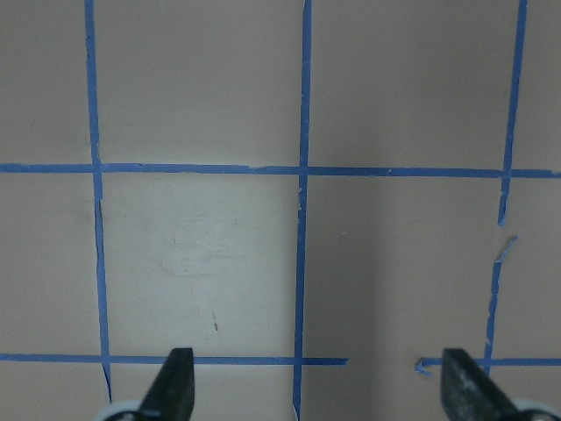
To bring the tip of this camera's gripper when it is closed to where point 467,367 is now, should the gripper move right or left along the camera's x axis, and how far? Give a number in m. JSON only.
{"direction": "right", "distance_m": 0.046}

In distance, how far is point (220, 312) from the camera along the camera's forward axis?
50.2 cm

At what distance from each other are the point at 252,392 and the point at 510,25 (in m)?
0.535

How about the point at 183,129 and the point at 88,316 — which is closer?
the point at 183,129

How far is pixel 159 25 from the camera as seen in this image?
45.0cm

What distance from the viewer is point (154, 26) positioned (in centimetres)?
45.0

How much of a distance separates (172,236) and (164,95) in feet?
0.539

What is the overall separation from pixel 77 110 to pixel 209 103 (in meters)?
0.150

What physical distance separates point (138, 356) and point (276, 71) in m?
0.386

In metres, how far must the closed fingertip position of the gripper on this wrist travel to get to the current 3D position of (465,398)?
0.057

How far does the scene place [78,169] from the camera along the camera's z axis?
1.551 feet

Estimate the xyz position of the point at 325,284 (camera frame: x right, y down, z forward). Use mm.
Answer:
(51, 92, 499)

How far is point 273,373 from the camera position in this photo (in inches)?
20.29

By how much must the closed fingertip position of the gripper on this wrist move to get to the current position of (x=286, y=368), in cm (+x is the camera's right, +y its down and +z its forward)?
(-1.0, 14.3, 35.4)

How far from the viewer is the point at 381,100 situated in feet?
1.530

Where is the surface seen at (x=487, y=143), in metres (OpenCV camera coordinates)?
(0.239, -0.078, 0.475)

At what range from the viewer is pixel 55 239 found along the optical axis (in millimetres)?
485

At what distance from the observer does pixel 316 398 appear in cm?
52.2

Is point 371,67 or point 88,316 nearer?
point 371,67

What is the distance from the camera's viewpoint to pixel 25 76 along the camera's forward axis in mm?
456

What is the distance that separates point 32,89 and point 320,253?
1.251 feet

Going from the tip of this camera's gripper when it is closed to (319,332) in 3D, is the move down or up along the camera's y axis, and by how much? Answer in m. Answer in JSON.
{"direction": "down", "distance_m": 0.096}

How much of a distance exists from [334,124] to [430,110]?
0.369 feet

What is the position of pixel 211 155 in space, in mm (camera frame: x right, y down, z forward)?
(-85, -63, 473)

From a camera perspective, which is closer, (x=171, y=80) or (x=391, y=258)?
(x=171, y=80)
